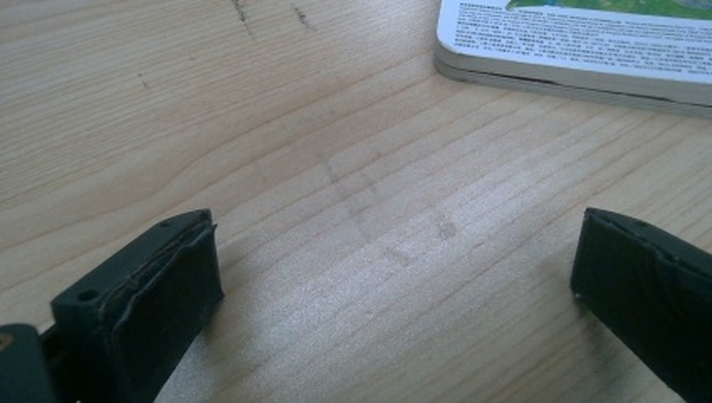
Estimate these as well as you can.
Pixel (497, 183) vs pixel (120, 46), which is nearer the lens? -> pixel (497, 183)
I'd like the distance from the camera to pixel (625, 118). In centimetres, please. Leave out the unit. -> 12.0
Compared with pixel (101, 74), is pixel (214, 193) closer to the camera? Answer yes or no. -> yes
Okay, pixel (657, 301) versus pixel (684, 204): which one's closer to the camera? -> pixel (657, 301)
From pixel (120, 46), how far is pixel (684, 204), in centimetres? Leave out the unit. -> 19.8
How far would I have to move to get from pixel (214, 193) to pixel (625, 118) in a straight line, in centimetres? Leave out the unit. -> 13.5
